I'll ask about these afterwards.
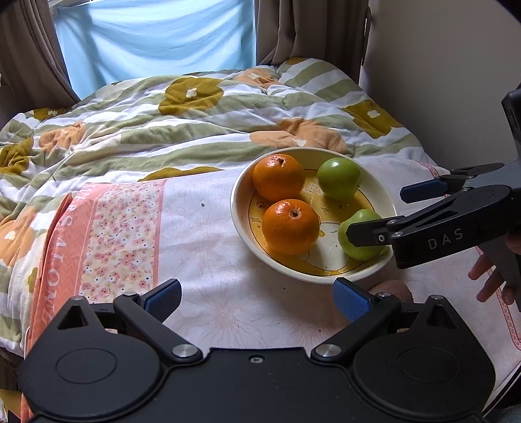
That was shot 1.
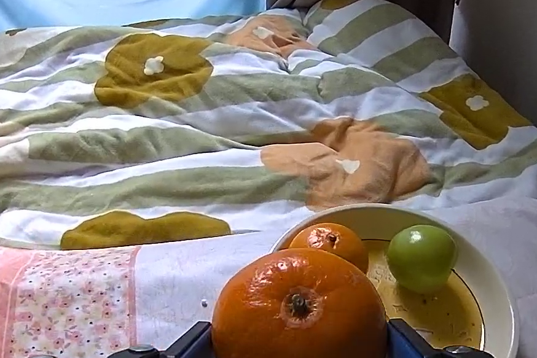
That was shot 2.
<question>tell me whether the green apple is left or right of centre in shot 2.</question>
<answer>right</answer>
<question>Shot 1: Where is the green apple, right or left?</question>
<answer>right</answer>
